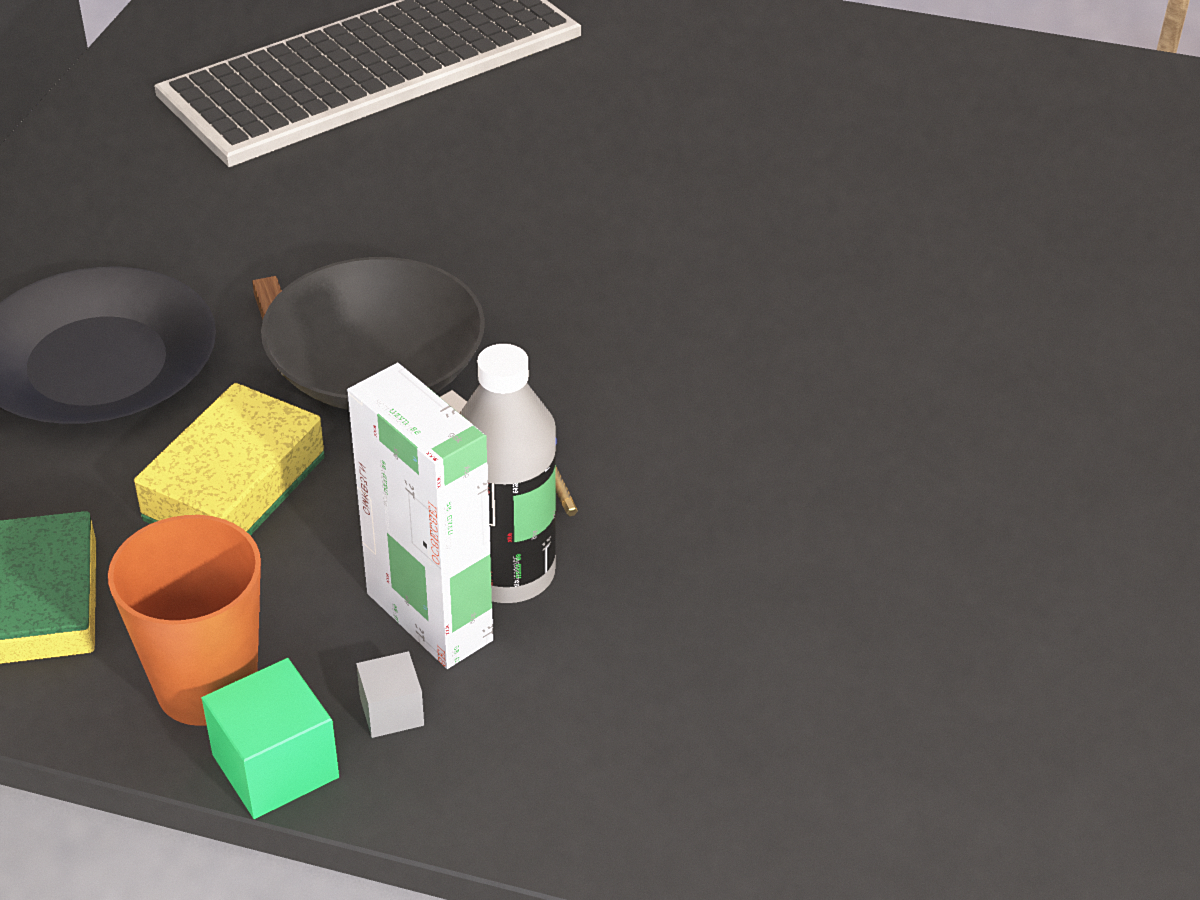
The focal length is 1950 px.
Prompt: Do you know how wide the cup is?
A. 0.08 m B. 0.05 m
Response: A

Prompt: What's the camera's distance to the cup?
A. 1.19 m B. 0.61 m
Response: A

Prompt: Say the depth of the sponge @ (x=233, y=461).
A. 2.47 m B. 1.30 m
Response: B

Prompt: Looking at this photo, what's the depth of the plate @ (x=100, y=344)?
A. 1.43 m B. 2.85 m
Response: A

